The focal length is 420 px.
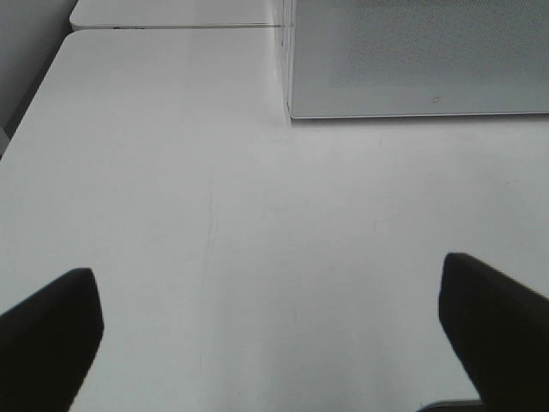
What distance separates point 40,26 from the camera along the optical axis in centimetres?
68.2

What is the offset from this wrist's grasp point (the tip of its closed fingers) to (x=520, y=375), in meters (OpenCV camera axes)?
(0.051, 0.007, -0.032)

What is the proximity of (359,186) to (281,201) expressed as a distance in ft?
0.291

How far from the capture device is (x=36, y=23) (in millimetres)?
671

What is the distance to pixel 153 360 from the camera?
13.76 inches

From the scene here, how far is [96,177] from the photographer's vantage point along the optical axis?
0.483 metres

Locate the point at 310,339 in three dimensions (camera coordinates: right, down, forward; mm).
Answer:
(32, 128, 359)

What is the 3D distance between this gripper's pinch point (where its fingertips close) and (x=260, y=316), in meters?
0.265

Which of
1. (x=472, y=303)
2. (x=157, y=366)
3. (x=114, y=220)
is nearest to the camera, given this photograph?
(x=472, y=303)

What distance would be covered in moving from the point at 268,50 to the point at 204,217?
32.3 cm

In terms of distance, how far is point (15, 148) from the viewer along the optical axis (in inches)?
20.30

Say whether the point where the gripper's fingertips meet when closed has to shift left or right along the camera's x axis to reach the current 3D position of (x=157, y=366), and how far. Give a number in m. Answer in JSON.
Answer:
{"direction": "left", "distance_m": 0.094}

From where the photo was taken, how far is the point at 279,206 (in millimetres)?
452

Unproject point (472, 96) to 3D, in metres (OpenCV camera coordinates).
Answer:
(0.236, -0.107, 0.506)

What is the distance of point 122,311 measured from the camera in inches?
14.87

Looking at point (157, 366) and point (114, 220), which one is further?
point (114, 220)

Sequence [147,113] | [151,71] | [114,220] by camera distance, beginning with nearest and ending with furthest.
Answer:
[114,220]
[147,113]
[151,71]

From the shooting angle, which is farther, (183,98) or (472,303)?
(183,98)

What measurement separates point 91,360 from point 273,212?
0.336 metres

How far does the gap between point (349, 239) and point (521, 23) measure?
0.285 meters

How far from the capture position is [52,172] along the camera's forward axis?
48.9 cm

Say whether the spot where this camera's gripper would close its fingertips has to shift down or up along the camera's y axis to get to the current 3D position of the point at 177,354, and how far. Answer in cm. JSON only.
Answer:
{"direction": "down", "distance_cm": 10.7}

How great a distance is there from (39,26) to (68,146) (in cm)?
28.9

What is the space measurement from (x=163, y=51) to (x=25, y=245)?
0.355 m

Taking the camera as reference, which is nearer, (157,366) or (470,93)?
(157,366)

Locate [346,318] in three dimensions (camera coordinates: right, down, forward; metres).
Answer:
(0.064, 0.115, 0.370)

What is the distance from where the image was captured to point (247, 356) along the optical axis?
1.150 feet
